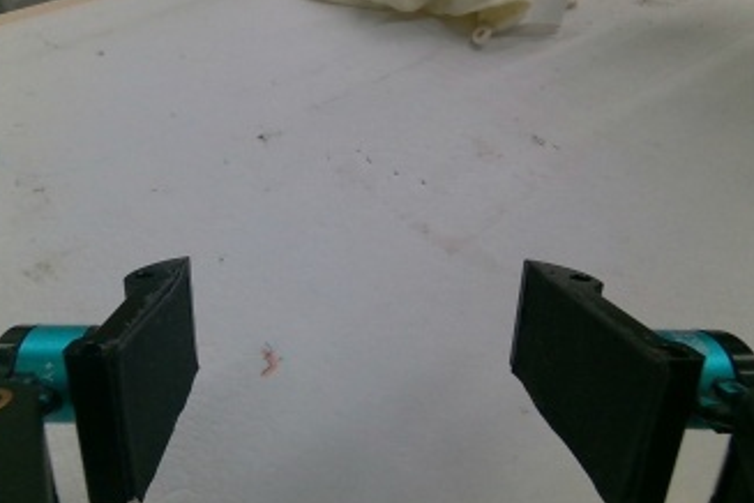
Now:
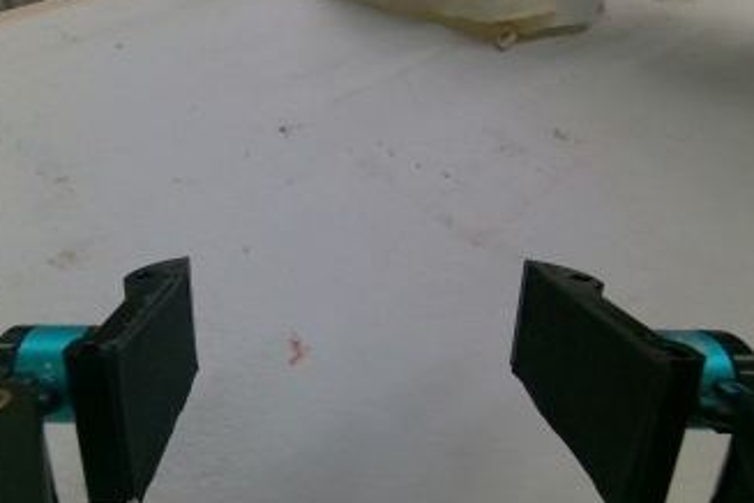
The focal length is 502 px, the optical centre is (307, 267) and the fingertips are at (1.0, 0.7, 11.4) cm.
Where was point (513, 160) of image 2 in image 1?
[491, 166]
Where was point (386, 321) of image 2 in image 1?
[360, 331]
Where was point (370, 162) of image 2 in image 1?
[347, 170]
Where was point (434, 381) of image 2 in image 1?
[406, 391]
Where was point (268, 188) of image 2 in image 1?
[246, 196]
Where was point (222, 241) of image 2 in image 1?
[198, 251]
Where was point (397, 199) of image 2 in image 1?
[374, 207]
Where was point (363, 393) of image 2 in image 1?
[334, 404]
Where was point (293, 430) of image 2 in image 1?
[264, 442]
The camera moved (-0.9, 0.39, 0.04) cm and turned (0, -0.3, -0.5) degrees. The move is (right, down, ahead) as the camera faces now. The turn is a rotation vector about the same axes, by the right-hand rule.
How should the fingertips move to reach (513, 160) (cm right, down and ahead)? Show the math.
Match in image 1: (491, 166)
Lens distortion: small
Without the rotation = (491, 166) rotated by (0, 0.3, 0.5) degrees = (495, 167)
Shift in x = 495 - 513 = -18 px
Pixels from centre = 495 - 307 = 188 px
Depth = (focal length * move right - pixels from centre * move ahead) / shift = (502 * (-0.9) - 188 * 0.04) / (-18) = (-451.8 - 7.52) / (-18) = -459.32 / (-18) = 25.5 cm
Right of the camera = (x - centre x) * depth / focal length = (513 - 307) * 25.5 / 502 = 10.5 cm
Down from the camera = (y - centre y) * depth / focal length = (160 - 267) * 25.5 / 502 = -5.4 cm
Offset = (right, down, depth) - fingertips = (10.5, -5.4, 25.5) - (1.0, 0.7, 11.4) = (9.5, -6.1, 14.1) cm
Would the fingertips close on that exact spot? no
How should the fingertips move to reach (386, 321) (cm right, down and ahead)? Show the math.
Match in image 1: (360, 331)
Lens distortion: small
Without the rotation = (360, 331) rotated by (0, 0.3, 0.5) degrees = (362, 332)
Shift in x = 362 - 386 = -24 px
Pixels from centre = 362 - 307 = 55 px
Depth = (focal length * move right - pixels from centre * move ahead) / shift = (502 * (-0.9) - 55 * 0.04) / (-24) = (-451.8 - 2.2) / (-24) = -454 / (-24) = 18.9 cm
Right of the camera = (x - centre x) * depth / focal length = (386 - 307) * 18.9 / 502 = 3.0 cm
Down from the camera = (y - centre y) * depth / focal length = (321 - 267) * 18.9 / 502 = 2.0 cm
Offset = (right, down, depth) - fingertips = (3.0, 2.0, 18.9) - (1.0, 0.7, 11.4) = (2.0, 1.3, 7.5) cm
Would the fingertips close on that exact spot? no
